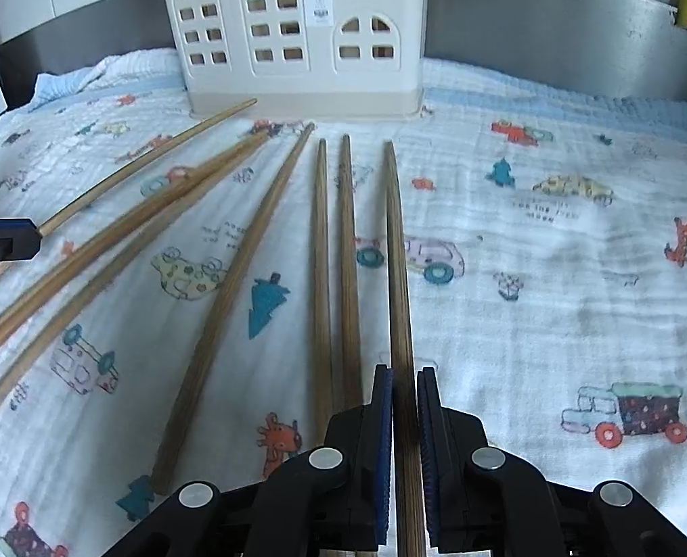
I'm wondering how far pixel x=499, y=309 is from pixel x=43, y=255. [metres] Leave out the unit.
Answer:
0.268
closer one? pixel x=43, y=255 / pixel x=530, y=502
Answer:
pixel x=530, y=502
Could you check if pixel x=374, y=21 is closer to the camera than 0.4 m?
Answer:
yes
